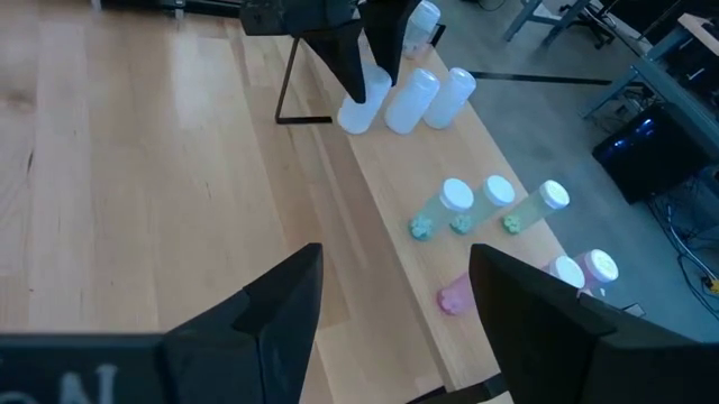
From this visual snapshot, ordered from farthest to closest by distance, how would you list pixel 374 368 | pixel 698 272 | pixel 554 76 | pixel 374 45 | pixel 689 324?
pixel 554 76, pixel 698 272, pixel 689 324, pixel 374 368, pixel 374 45

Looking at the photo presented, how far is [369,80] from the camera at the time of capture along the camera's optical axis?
0.316 m

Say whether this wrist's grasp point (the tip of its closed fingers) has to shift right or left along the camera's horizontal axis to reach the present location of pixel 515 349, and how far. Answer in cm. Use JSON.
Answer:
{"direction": "right", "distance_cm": 2.4}

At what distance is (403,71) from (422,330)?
31.3 cm

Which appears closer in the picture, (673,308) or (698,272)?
(673,308)

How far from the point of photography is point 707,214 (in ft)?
7.897

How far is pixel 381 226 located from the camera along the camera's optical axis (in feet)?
1.037

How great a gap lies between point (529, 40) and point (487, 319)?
12.369 feet

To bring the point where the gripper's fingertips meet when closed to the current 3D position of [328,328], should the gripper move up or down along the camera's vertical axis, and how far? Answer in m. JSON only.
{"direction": "down", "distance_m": 0.122}

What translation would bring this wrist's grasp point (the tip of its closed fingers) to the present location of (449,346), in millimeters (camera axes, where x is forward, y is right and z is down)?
(162, 57, 92)

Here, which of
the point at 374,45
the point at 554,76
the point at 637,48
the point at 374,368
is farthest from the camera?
the point at 637,48

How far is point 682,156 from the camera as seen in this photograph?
2.199 metres

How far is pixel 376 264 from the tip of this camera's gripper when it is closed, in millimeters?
359

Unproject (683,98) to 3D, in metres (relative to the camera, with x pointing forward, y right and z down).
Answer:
(2.267, 2.044, -0.634)

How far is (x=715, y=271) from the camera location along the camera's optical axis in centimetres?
231.5

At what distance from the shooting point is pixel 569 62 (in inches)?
130.04

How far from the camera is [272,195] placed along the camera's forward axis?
1.512 ft

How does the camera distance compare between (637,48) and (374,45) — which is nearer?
(374,45)

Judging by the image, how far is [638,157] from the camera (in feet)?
7.808

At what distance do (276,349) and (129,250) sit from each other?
0.368 metres

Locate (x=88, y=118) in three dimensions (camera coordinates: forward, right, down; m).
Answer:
(0.425, -0.321, -0.095)

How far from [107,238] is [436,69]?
431 millimetres

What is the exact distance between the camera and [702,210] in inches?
95.28

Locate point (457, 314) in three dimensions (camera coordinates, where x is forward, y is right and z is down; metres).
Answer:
(0.287, 0.078, 0.092)

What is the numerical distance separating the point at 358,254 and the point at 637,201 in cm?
266.2

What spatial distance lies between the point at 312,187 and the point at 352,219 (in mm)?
68

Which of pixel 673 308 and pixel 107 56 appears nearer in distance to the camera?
pixel 107 56
